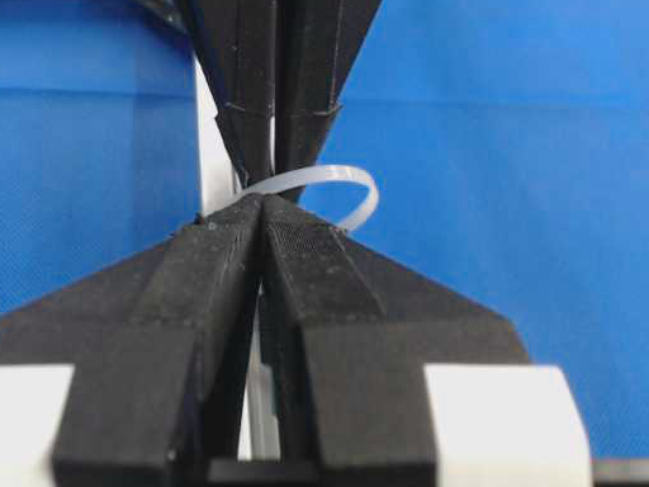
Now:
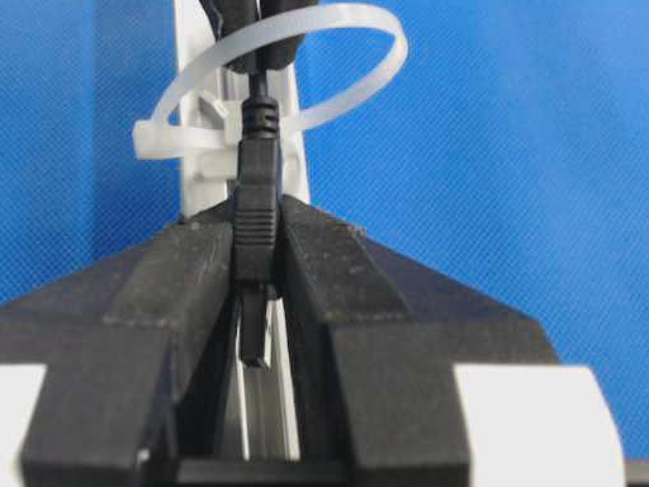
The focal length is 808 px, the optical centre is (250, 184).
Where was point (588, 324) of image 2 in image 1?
hidden
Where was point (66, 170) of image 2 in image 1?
hidden
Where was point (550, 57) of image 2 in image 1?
[495, 203]
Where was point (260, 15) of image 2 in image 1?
[274, 172]
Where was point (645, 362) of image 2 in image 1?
hidden
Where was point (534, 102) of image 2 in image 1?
[482, 238]
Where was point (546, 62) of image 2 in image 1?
[492, 207]
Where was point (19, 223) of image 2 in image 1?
hidden
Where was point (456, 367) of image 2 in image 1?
on the gripper
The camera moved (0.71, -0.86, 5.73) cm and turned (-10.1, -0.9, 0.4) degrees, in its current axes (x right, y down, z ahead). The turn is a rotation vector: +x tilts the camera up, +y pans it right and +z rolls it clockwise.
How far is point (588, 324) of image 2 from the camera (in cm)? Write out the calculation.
Same point in image 1: hidden, so can't triangulate
Estimated depth: about 20.2 cm
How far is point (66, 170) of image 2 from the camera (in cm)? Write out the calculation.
Same point in image 1: hidden, so can't triangulate
Estimated depth: about 21.2 cm
